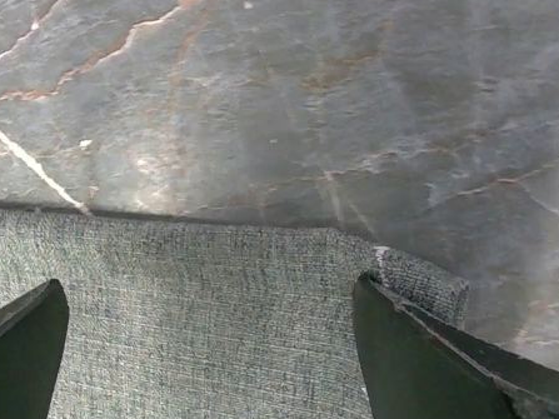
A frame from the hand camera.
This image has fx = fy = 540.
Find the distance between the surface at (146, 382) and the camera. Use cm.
That's 17.3 centimetres.
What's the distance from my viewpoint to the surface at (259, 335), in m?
Somewhere near 0.164 metres.
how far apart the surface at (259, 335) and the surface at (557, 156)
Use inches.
3.7 inches or so.
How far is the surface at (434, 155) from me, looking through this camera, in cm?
The surface at (434, 155) sits about 14.8 centimetres away.
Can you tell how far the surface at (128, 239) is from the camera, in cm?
Approximately 16.6 centimetres.
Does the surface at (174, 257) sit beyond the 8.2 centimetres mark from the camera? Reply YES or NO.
YES
